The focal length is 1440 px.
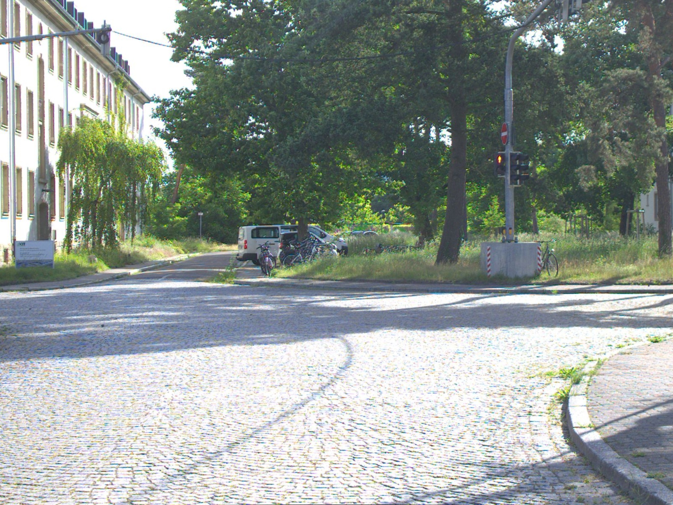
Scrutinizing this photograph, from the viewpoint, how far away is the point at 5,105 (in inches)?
2162

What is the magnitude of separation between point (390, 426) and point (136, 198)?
57.7 meters

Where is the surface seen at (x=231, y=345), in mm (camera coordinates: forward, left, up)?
(18760, 1369, -1203)

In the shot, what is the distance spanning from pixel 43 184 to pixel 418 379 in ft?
167

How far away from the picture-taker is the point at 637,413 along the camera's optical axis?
1156 centimetres

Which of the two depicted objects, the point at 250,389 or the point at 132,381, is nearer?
the point at 250,389

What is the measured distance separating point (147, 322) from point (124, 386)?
9316mm

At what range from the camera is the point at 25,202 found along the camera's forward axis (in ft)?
192

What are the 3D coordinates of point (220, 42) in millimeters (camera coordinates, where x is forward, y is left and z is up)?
(62557, 5049, 9057)

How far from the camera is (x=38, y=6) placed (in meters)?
62.0

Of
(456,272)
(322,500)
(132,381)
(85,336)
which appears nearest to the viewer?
(322,500)

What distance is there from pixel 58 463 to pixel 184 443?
1.05 metres

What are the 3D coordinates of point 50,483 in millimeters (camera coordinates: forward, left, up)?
(8796, 1749, -1403)

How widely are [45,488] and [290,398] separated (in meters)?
4.60

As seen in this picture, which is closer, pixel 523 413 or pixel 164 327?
pixel 523 413

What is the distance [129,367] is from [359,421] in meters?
5.03

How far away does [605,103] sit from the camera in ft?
134

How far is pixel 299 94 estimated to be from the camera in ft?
189

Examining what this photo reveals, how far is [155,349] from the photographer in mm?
18239

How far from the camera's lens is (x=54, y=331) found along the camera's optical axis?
71.4 ft

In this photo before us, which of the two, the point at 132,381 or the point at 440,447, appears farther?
the point at 132,381

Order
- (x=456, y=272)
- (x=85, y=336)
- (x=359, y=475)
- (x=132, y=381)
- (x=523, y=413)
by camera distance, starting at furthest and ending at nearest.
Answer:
(x=456, y=272), (x=85, y=336), (x=132, y=381), (x=523, y=413), (x=359, y=475)

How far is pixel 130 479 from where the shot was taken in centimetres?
888
